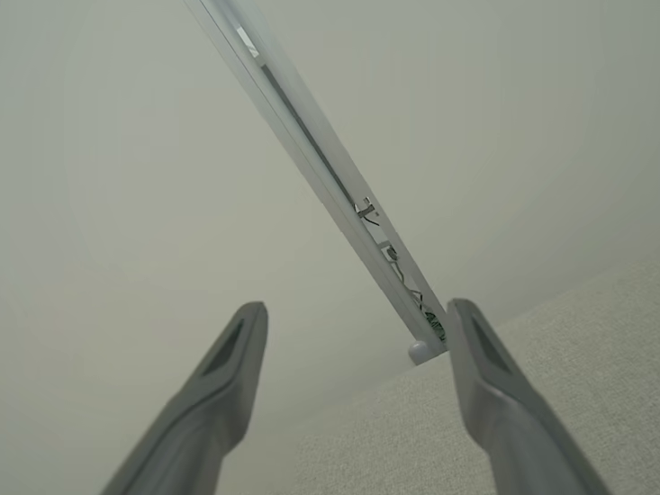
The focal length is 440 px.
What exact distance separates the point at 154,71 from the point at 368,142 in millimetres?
322

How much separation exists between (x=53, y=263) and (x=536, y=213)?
30.87 inches

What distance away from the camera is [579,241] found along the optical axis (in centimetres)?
66.6

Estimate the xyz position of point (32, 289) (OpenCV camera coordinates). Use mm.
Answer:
(-509, 72, 773)

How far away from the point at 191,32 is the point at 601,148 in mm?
599

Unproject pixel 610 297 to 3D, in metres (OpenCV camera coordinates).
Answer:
(0.249, 0.044, 0.379)

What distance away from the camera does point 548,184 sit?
645mm

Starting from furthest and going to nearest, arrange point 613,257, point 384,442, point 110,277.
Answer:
point 110,277 > point 613,257 > point 384,442

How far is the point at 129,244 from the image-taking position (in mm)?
736

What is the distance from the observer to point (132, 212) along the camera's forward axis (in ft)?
2.364

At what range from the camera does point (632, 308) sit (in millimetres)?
349

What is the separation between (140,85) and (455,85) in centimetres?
45.0

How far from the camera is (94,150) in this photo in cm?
69.8

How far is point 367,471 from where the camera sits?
358 mm

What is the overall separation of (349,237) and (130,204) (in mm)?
350

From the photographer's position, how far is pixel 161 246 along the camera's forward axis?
0.732 metres

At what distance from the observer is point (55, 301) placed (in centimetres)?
77.5

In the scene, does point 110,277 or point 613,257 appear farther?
point 110,277

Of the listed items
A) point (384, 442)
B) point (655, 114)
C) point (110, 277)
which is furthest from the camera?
point (110, 277)

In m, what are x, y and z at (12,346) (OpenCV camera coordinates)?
(-0.575, 0.181, 0.808)

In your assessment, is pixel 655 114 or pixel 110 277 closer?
pixel 655 114

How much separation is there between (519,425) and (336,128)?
62.5 centimetres
